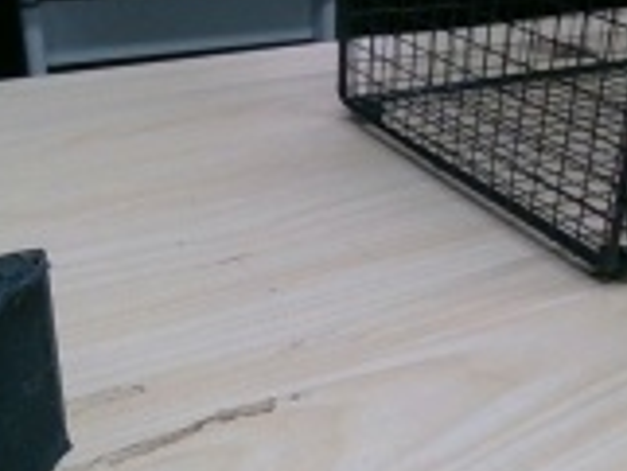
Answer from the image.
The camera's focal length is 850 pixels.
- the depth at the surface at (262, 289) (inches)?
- approximately 11.5 inches
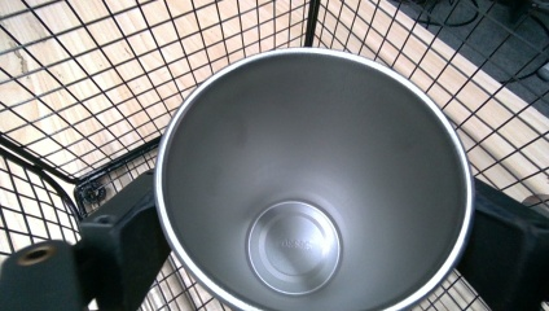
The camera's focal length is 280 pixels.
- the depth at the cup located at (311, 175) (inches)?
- approximately 4.9 inches
